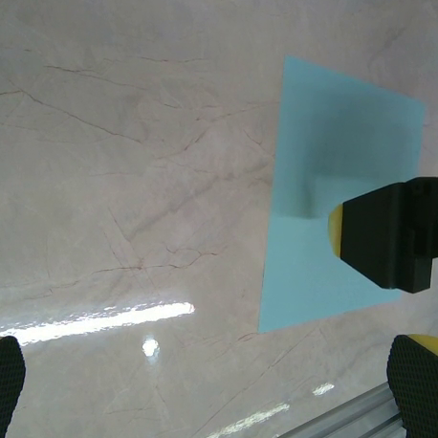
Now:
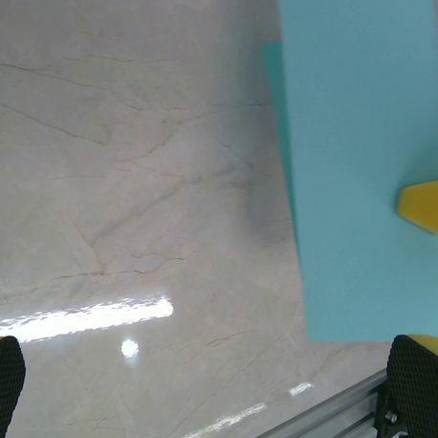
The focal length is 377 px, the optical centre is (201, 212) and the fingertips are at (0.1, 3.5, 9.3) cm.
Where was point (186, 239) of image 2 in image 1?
[219, 234]
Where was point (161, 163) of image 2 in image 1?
[195, 159]
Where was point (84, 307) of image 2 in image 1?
[122, 300]
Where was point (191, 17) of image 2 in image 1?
[224, 17]
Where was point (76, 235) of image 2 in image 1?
[115, 230]
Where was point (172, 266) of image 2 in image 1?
[205, 261]
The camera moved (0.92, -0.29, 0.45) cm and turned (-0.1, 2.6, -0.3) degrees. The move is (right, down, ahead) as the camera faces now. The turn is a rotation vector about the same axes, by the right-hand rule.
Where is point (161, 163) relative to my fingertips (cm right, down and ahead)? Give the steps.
In image 1: (195, 159)
Lens distortion: small
Corrected for the turn = (195, 159) rotated by (0.1, -2.6, 0.3) degrees = (178, 158)
Parallax in x = 178 − 161 = 17 px
Pixels from centre = 178 − 201 = -23 px
Depth = (focal length × move right − pixels from centre × move ahead) / parallax = (377 × 0.92 − (-23) × 0.45) / 17 = (346.84 − (-10.35)) / 17 = 357.19 / 17 = 21.0 cm
Right of the camera = (x − centre x) × depth / focal length = (161 − 201) × 21.0 / 377 = -2.2 cm
Down from the camera = (y − centre y) × depth / focal length = (163 − 212) × 21.0 / 377 = -2.7 cm
Offset = (right, down, depth) − fingertips = (-2.2, -2.7, 21.0) − (0.1, 3.5, 9.3) = (-2.3, -6.2, 11.7) cm
Between the fingers? no
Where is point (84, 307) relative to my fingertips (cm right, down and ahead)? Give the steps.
In image 1: (122, 300)
Lens distortion: small
Corrected for the turn = (122, 300) rotated by (0.1, -2.6, 0.3) degrees = (104, 300)
Parallax in x = 104 − 84 = 20 px
Pixels from centre = 104 − 201 = -97 px
Depth = (focal length × move right − pixels from centre × move ahead) / parallax = (377 × 0.92 − (-97) × 0.45) / 20 = (346.84 − (-43.65)) / 20 = 390.49 / 20 = 19.5 cm
Right of the camera = (x − centre x) × depth / focal length = (84 − 201) × 19.5 / 377 = -6.1 cm
Down from the camera = (y − centre y) × depth / focal length = (307 − 212) × 19.5 / 377 = 4.9 cm
Offset = (right, down, depth) − fingertips = (-6.1, 4.9, 19.5) − (0.1, 3.5, 9.3) = (-6.2, 1.4, 10.2) cm
Between the fingers? no
